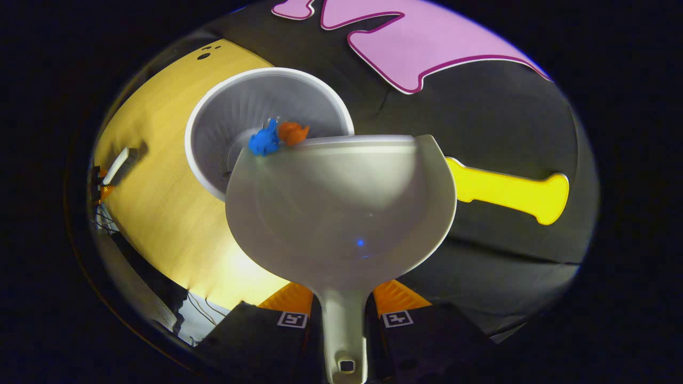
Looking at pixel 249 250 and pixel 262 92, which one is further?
pixel 262 92

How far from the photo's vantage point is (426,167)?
0.528 ft

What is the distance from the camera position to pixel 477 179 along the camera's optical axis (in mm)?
245

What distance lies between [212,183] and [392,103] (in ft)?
0.983

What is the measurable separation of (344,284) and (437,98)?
0.900 ft

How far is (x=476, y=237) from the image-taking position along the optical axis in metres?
0.423

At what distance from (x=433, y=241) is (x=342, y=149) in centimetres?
13.1

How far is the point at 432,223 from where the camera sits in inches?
5.28

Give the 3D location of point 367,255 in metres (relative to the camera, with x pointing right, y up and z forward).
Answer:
(0.023, -0.062, 0.149)

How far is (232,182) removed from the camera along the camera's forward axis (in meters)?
0.139

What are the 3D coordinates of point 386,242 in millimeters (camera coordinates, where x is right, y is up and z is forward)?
(42, -50, 152)

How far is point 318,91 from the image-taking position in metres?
0.208

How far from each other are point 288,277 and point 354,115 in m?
0.339

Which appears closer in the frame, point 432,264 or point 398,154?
point 398,154

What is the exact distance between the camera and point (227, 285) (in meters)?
0.322

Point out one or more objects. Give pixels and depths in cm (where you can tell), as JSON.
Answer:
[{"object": "blue scrap", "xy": [263, 141]}, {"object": "broom", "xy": [116, 165]}, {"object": "orange scrap", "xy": [293, 132]}, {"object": "desktop", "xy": [160, 202]}, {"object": "pale dustpan", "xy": [341, 214]}, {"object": "white ribbed garbage bin", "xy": [240, 106], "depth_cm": 19.3}]

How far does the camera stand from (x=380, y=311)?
0.249 ft

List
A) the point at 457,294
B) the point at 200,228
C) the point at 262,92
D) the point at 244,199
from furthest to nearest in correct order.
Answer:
the point at 457,294 → the point at 200,228 → the point at 262,92 → the point at 244,199
